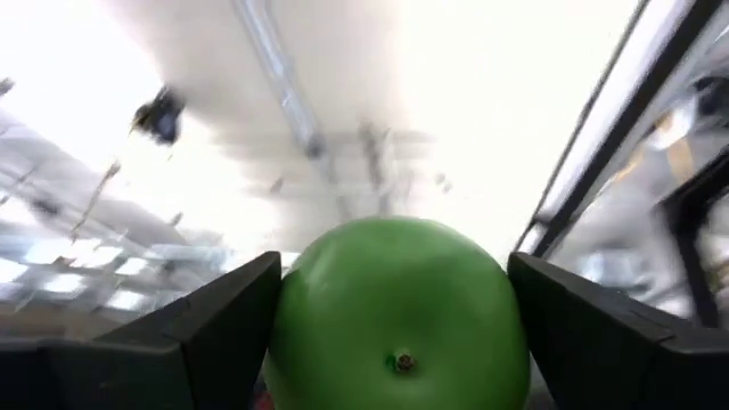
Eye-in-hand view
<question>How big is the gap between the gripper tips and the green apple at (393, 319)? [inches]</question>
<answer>1.0 in</answer>
